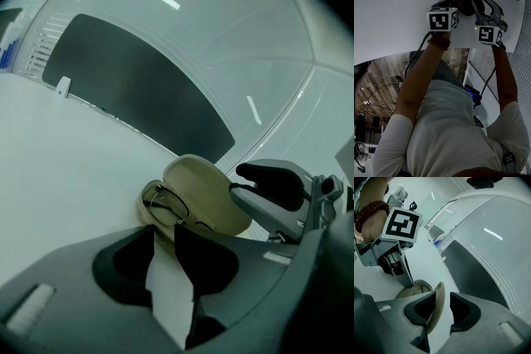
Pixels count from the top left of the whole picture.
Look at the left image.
Relative to the camera, the dark panel at pixel column 137, row 91 sits at a depth of 23.4 centimeters.
Straight-line distance, the spot at pixel column 229, row 95 to the dark panel at pixel column 137, row 91: 35.9 centimeters.
The spot at pixel column 160, row 193 lies at a distance from the spot at pixel column 108, row 226 of about 8.0 centimeters.
Straight-line distance, the spot at pixel column 155, row 273 to the spot at pixel column 112, row 202: 10.3 centimeters.
In the real scene, the spot at pixel column 242, row 127 and the spot at pixel column 245, row 218 are separated by 53.2 centimeters, point to point.
